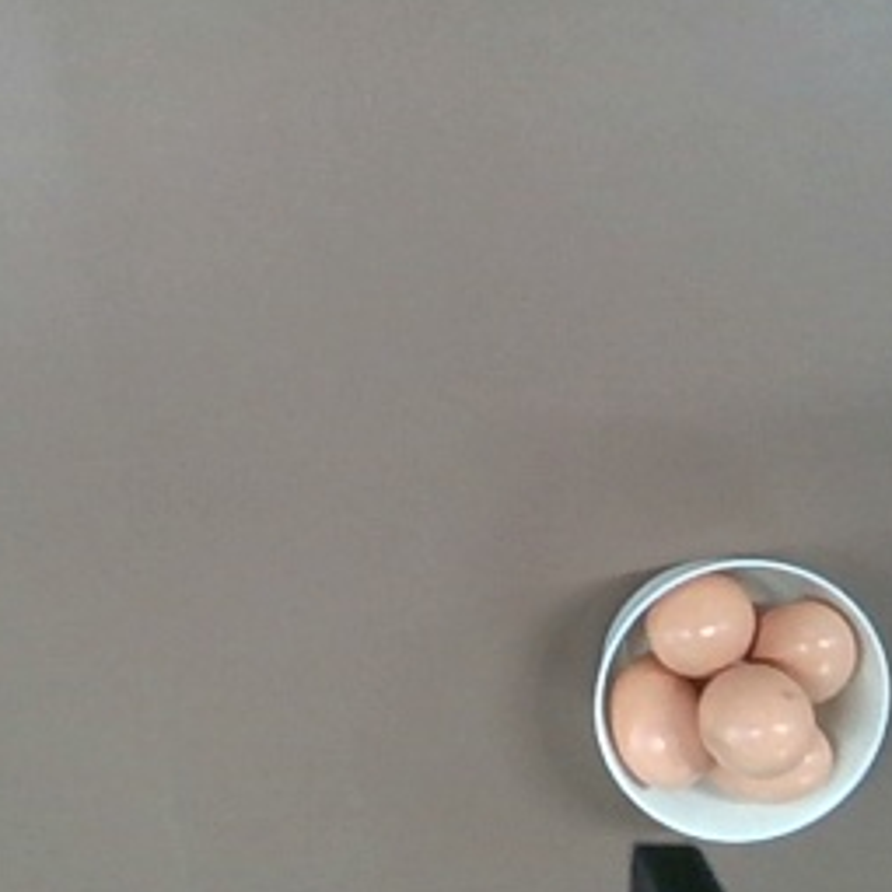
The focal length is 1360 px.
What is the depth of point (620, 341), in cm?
56.2
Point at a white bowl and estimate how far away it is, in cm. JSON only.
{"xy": [701, 813], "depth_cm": 54.6}
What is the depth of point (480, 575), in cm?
57.6
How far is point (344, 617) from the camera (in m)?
0.579
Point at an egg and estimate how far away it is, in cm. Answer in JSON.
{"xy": [655, 704], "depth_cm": 53.8}
